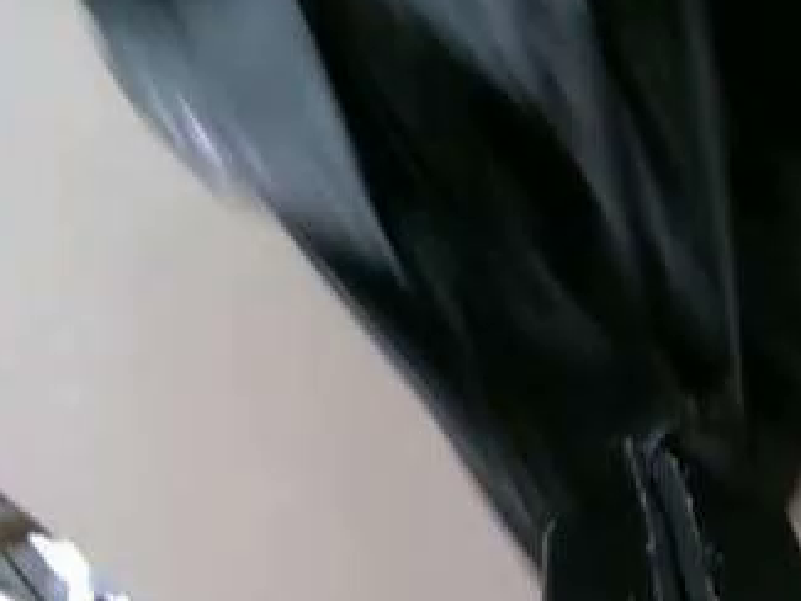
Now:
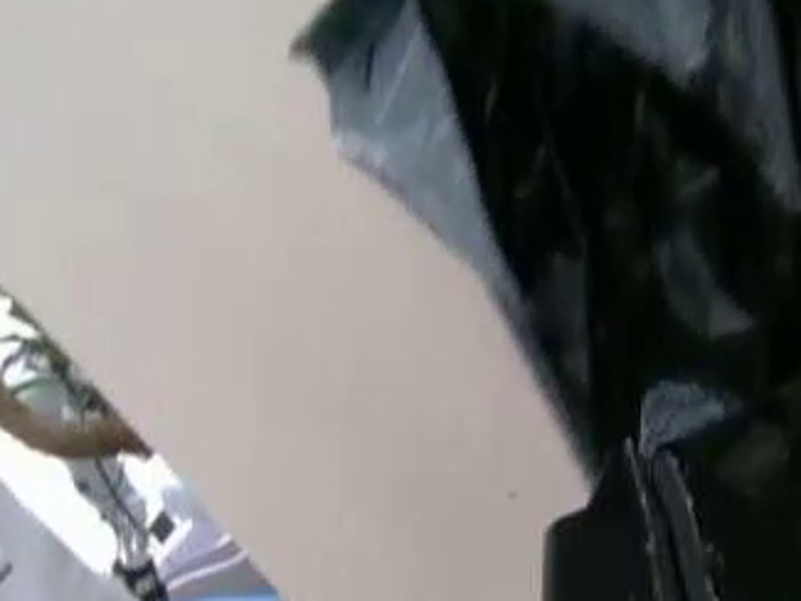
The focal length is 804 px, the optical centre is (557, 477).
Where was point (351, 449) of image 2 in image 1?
[254, 501]
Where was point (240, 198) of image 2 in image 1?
[110, 265]
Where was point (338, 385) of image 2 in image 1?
[233, 439]
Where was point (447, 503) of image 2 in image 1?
[356, 540]
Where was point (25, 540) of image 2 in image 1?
out of view
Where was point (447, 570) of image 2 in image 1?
out of view
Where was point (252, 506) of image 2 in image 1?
[161, 575]
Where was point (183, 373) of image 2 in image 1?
[74, 451]
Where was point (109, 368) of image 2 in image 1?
out of view
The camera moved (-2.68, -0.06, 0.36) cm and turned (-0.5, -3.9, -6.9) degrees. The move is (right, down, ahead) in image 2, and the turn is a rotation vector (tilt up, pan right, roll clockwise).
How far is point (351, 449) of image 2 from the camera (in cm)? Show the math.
Same point in image 1: (254, 501)
Lens distortion: small
Without the rotation = (254, 501) rotated by (0.5, 3.9, 6.9) degrees = (315, 461)
Disparity in x = 315 − 351 = -36 px
Pixels from centre = 315 − 557 = -242 px
Depth = (focal length × move right − pixels from centre × move ahead) ÷ disparity = (804 × (-2.68) − (-242) × 0.36) ÷ (-36) = (-2154.72 − (-87.12)) ÷ (-36) = -2067.6 ÷ (-36) = 57.4 cm
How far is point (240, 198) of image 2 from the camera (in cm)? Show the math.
Same point in image 1: (110, 265)
Lens distortion: small, but non-square pixels can throw off triangulation
Depth ≈ 49.8 cm
